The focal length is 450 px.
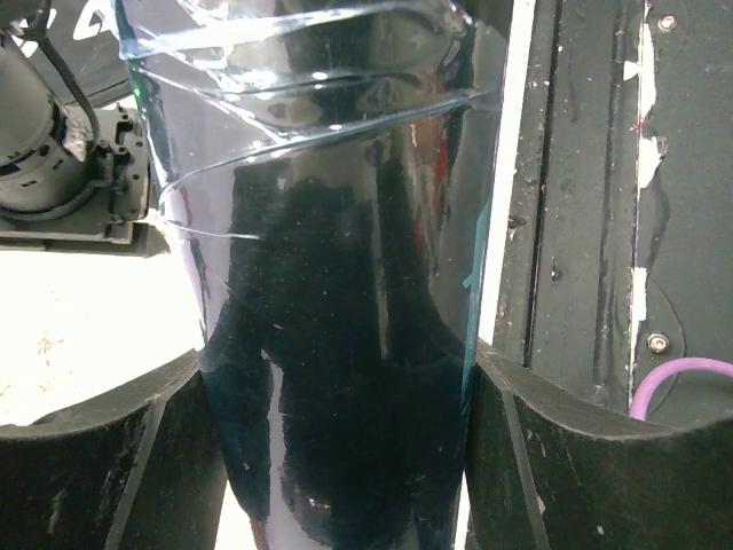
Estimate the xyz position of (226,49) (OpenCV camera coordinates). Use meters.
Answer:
(-0.021, -0.033, 0.064)

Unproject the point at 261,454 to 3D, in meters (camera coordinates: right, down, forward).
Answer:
(-0.023, 0.037, 0.096)

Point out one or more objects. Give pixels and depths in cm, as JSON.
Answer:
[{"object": "tube", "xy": [344, 229], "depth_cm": 7.4}]

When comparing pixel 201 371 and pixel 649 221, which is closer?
pixel 201 371

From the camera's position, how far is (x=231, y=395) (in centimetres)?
9.4

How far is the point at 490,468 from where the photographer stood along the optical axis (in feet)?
0.33

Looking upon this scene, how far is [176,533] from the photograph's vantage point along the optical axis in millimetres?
93

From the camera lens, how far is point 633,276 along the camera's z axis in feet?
0.97

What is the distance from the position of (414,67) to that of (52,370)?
1.461ft

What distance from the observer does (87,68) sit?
46.0cm

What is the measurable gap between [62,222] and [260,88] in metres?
0.23

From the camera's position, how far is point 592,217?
12.35 inches

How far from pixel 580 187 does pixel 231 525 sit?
1.146ft

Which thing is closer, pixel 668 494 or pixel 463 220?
pixel 668 494

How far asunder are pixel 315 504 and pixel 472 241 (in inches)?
2.61

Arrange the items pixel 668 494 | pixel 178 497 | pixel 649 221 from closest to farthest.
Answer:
pixel 668 494 → pixel 178 497 → pixel 649 221

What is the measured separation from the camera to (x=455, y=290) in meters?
0.09

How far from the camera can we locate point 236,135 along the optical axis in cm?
6.9
